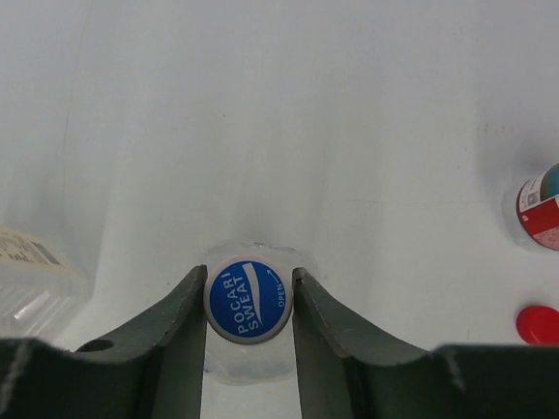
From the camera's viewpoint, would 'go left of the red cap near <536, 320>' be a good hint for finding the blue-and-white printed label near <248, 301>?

Yes

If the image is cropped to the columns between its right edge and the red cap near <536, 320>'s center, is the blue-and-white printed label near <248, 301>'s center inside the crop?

No

